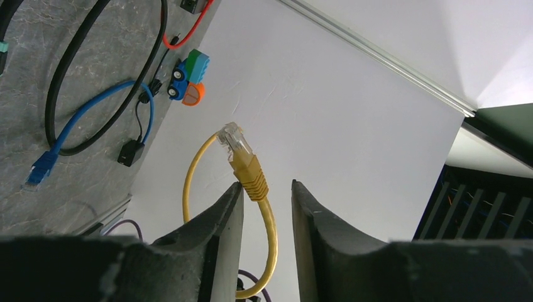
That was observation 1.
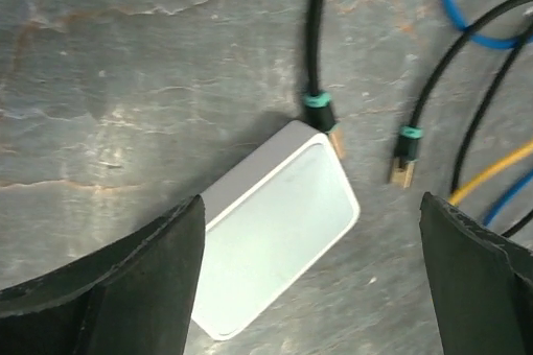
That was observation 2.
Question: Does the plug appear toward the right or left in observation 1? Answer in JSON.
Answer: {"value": "left"}

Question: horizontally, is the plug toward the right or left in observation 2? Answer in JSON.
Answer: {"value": "right"}

